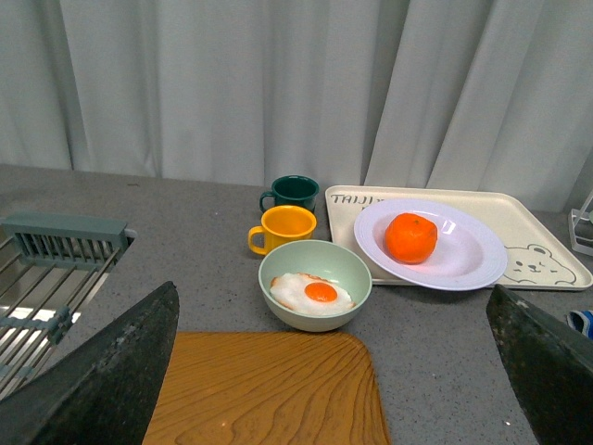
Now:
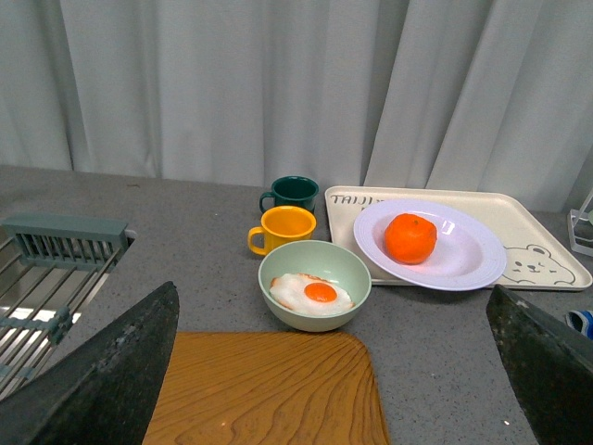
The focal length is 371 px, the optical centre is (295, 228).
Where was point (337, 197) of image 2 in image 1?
[338, 196]
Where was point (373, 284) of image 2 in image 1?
[374, 283]
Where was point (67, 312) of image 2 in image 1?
[66, 312]
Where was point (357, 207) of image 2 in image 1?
[357, 206]
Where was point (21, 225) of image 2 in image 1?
[21, 225]
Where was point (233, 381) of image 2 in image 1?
[233, 381]
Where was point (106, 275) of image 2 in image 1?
[105, 275]
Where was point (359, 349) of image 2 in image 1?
[359, 349]
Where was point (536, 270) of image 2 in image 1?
[537, 270]
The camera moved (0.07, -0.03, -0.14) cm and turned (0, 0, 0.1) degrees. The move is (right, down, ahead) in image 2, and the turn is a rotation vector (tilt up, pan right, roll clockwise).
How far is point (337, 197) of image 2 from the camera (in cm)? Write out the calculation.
In image 1: (338, 196)
Lens distortion: small
With the camera's turn undone = (338, 196) rotated by (0, 0, -0.1) degrees = (338, 196)
Parallax in x = 338 − 337 = 1 px, too small to triangulate
Depth ≈ 70.8 cm
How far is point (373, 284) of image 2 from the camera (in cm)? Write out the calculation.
In image 1: (374, 283)
Lens distortion: small
With the camera's turn undone = (374, 283) rotated by (0, 0, -0.1) degrees = (374, 283)
Parallax in x = 374 − 373 = 1 px, too small to triangulate
Depth ≈ 51.3 cm
